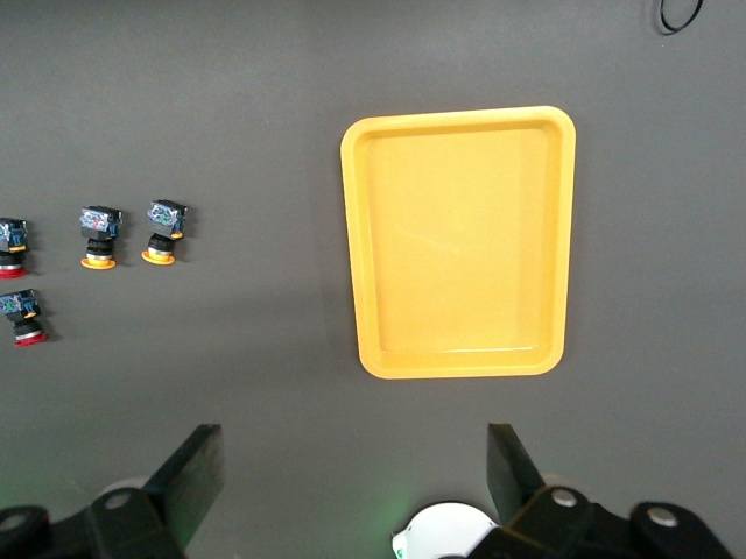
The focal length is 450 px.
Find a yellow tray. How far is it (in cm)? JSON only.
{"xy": [458, 240], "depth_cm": 57.2}
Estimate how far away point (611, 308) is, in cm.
58.4
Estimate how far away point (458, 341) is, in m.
0.615
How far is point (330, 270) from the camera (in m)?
0.599
